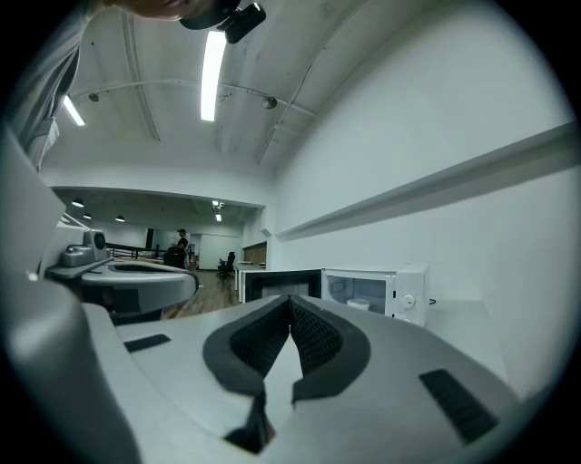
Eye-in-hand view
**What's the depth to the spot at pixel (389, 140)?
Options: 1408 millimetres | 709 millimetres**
709 millimetres

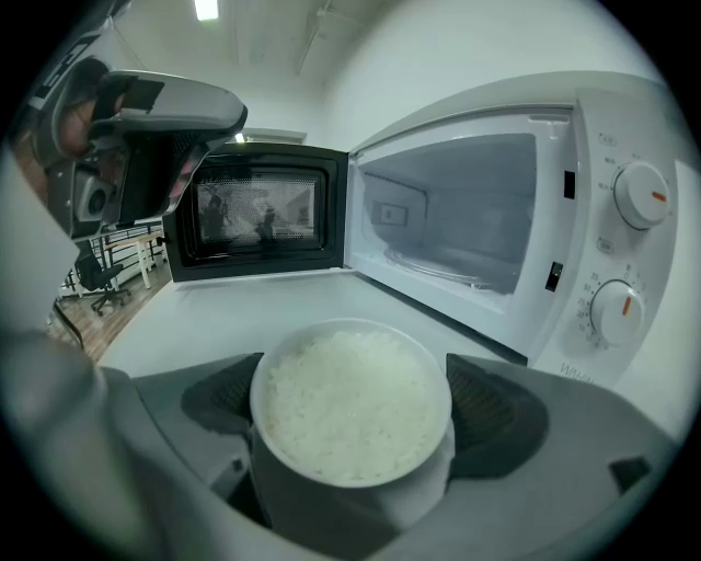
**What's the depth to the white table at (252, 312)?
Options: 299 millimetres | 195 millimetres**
195 millimetres

